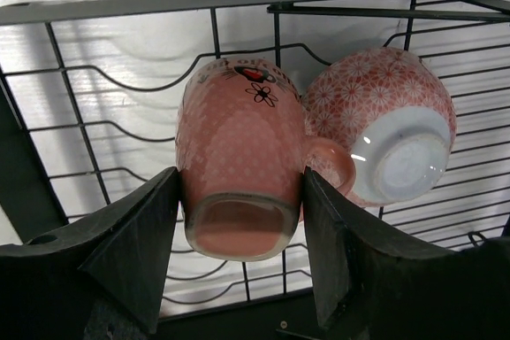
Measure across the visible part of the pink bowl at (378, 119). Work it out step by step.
Physical span ~ 10.1 cm
Edge pixels: (374, 49), (386, 204)
Span in pixels = sqrt((386 - 374)**2 + (204 - 49)**2) = 155 px
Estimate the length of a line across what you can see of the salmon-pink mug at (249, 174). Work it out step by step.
Physical span ~ 8.5 cm
Edge pixels: (184, 91), (294, 231)
Span in pixels = sqrt((294 - 184)**2 + (231 - 91)**2) = 178 px
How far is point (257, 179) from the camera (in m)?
0.133
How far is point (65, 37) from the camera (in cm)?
19.8
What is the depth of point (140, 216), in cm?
9.7
